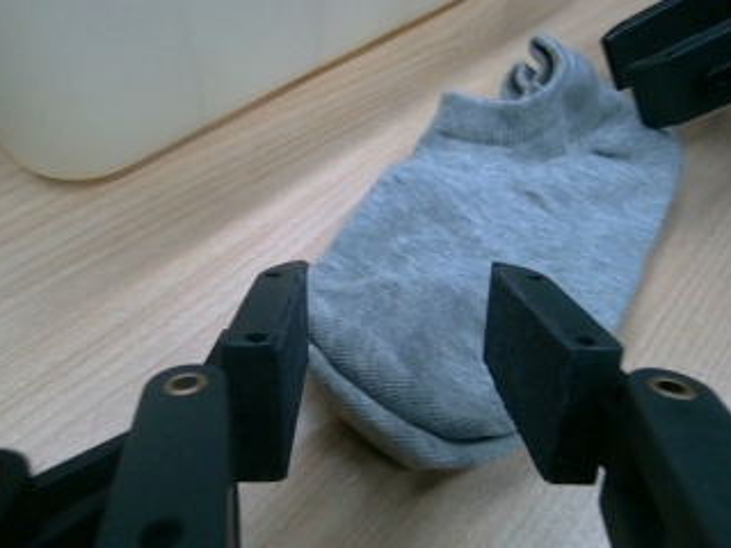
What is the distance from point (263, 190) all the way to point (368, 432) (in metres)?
0.091

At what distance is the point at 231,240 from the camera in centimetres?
15.2

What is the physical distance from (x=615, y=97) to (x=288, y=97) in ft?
0.400

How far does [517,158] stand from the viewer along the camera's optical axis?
16.3 centimetres

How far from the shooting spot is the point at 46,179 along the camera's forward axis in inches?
6.36

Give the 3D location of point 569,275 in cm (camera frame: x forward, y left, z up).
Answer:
(13.1, -5.3, 0.0)

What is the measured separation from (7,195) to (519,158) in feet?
0.546

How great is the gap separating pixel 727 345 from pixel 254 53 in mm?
175

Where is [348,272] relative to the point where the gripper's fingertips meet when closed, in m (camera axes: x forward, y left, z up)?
(0.012, 0.011, 0.008)

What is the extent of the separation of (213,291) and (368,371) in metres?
0.054

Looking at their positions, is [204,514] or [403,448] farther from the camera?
[403,448]

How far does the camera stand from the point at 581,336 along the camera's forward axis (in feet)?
0.234

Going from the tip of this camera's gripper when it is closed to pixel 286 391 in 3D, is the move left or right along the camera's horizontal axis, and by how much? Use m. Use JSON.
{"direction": "left", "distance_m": 0.019}

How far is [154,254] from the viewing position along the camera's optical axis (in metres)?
0.147

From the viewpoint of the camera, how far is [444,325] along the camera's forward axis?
0.111 m

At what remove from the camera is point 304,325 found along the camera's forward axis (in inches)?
3.66

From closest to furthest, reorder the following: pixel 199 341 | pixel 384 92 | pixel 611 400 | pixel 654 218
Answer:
pixel 611 400 < pixel 199 341 < pixel 654 218 < pixel 384 92

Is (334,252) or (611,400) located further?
(334,252)

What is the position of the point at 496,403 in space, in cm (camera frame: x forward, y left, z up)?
(10.2, -2.7, -2.6)

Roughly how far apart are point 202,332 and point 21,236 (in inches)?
2.66

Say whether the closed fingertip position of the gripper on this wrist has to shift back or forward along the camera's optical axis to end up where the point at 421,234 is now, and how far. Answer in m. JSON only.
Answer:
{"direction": "forward", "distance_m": 0.024}

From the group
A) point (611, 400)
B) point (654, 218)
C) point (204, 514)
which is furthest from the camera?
point (654, 218)

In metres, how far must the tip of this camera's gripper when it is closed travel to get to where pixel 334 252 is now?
0.024

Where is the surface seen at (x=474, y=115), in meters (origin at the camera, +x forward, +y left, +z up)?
(0.162, -0.035, 0.052)

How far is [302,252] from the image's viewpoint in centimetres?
15.1

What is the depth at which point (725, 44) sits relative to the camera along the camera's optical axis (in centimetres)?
15.5

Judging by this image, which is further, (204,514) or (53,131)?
(53,131)
